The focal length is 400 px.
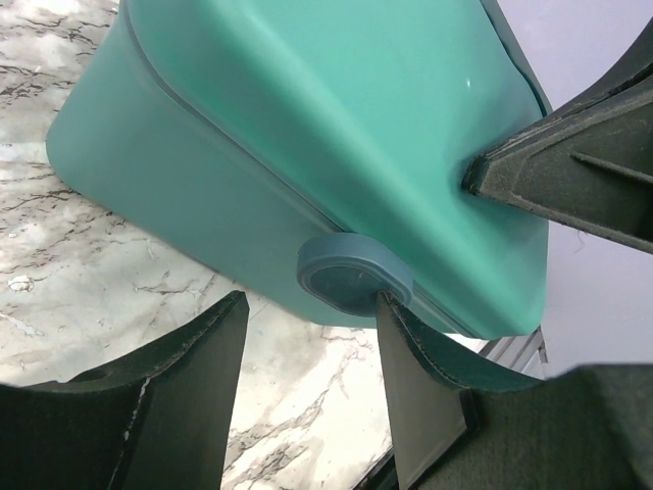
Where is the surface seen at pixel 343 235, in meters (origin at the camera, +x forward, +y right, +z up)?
(0.135, 0.005, 0.005)

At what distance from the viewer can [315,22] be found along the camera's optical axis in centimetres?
9.9

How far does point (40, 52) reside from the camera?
0.19 metres

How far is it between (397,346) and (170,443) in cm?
5.6

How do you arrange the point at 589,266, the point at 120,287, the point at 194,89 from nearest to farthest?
the point at 194,89
the point at 120,287
the point at 589,266

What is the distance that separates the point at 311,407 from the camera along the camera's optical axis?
0.932ft

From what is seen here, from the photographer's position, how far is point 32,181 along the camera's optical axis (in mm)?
181

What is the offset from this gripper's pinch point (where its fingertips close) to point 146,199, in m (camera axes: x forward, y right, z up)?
(0.018, -0.070, 0.040)

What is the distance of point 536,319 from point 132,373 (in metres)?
0.17

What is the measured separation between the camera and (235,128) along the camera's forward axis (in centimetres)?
10.2

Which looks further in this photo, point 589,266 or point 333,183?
point 589,266

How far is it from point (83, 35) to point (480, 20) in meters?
0.20

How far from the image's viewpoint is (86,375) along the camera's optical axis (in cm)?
7.5

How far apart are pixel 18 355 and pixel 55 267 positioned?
0.132ft

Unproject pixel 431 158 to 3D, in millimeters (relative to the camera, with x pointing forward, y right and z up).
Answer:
(132, 34, 30)

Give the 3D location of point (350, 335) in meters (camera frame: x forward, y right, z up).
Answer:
(0.321, 0.016, -0.068)

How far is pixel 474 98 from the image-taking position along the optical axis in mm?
163

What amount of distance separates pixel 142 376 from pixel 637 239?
167 millimetres

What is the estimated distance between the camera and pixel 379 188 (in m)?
0.12

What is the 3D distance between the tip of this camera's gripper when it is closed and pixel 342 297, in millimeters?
12

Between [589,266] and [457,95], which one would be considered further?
[589,266]

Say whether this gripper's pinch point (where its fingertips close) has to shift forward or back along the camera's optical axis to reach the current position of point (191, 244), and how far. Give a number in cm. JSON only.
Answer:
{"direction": "forward", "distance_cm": 5.4}

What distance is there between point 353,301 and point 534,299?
0.296 feet

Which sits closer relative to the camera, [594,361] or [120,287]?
[120,287]

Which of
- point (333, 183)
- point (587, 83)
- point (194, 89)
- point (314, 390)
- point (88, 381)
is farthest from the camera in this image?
point (587, 83)

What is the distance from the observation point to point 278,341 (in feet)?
0.89

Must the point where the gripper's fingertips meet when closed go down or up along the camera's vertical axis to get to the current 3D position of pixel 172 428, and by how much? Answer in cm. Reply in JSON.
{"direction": "down", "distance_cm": 1.7}
